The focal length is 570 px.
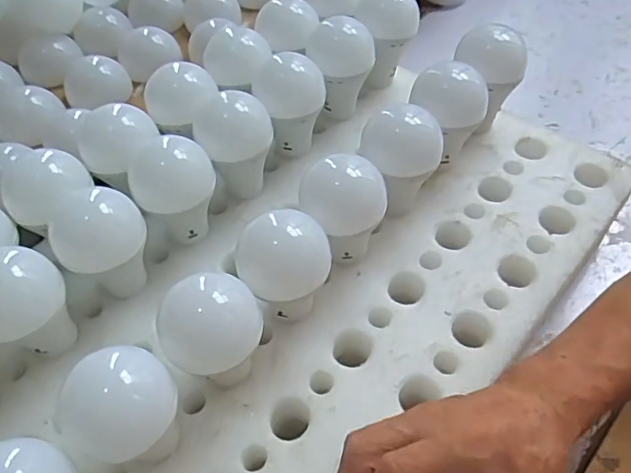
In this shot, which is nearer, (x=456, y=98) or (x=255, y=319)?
(x=255, y=319)

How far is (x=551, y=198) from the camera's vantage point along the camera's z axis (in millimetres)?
514

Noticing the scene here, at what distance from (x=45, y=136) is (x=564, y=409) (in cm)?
49.5

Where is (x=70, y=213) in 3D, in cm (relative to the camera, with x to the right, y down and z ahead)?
(-17.5, -1.7, 41.0)

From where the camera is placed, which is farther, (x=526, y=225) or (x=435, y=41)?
(x=435, y=41)

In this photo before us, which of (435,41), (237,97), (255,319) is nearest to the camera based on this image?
(255,319)

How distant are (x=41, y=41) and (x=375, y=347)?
1.558ft

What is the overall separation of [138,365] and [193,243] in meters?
0.18

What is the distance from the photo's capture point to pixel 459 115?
0.48 metres

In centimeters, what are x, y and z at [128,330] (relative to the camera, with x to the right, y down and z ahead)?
(-14.5, 7.3, 44.5)

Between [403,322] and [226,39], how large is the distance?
0.30m

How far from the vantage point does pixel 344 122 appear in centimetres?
58.6

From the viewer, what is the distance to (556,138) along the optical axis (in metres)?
0.56

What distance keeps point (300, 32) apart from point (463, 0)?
0.41 m

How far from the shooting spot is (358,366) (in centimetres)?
42.4

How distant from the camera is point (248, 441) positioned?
1.284ft

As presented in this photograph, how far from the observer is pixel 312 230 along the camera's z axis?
1.304ft

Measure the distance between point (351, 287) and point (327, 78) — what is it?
20.6 cm

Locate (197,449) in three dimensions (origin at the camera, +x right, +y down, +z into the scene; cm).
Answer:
(-8.0, 14.5, 39.0)

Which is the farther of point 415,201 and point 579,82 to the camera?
point 579,82

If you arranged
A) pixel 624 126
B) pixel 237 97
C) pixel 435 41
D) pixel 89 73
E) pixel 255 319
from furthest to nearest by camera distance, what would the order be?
1. pixel 435 41
2. pixel 624 126
3. pixel 89 73
4. pixel 237 97
5. pixel 255 319

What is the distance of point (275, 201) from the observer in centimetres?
52.2

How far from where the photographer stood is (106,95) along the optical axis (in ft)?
1.92
